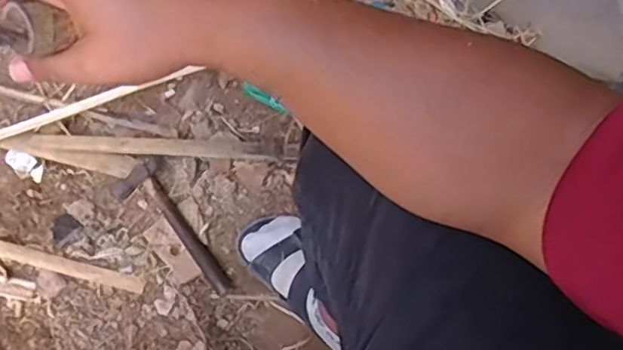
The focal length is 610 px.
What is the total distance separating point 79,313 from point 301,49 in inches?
24.35

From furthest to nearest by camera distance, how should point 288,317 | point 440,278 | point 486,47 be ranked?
point 288,317, point 440,278, point 486,47

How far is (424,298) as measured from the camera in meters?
0.406

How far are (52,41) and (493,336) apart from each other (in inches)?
12.56

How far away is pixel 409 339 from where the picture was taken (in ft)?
1.350

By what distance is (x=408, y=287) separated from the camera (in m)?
0.411

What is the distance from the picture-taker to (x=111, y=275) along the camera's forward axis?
82.5cm

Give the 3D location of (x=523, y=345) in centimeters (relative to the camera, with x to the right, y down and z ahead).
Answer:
(13.3, 10.7, 38.1)

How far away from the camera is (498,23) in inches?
37.76

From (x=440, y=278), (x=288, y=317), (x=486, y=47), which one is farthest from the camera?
(x=288, y=317)

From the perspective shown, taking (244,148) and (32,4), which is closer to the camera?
(32,4)

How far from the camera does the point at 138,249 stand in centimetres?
83.4

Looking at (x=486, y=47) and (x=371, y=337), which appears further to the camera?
(x=371, y=337)

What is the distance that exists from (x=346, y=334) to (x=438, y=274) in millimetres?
95

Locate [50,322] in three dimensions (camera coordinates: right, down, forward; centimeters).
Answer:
(-34.8, 19.6, 80.7)

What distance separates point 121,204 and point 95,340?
19.0cm

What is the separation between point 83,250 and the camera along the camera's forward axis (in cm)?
84.2

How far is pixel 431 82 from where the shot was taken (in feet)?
1.043

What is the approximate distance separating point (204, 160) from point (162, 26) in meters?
0.555

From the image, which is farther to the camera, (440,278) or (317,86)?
(440,278)

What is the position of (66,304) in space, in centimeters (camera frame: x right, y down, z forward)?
(-32.9, 17.4, 81.4)

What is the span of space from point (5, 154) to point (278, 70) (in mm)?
711

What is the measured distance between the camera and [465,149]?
13.03 inches
